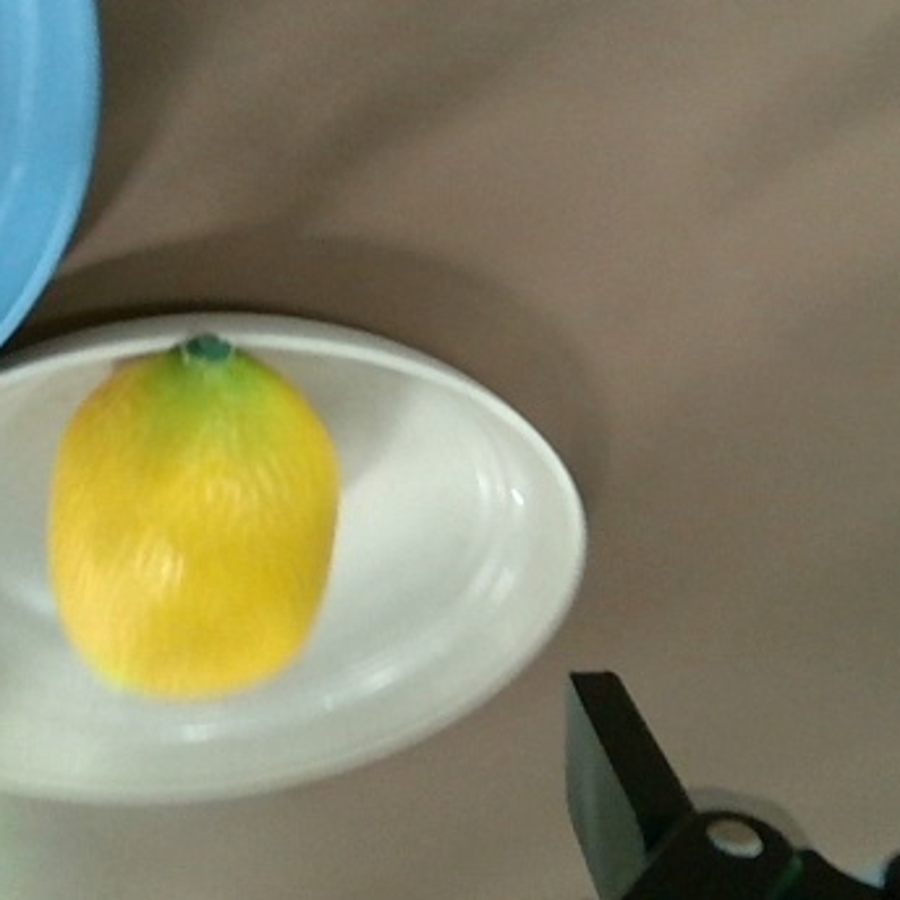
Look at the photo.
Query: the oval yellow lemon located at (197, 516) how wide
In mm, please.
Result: 63 millimeters
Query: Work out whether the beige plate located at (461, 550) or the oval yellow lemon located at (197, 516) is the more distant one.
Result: the beige plate
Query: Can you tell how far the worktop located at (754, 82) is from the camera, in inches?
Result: 8.5 inches
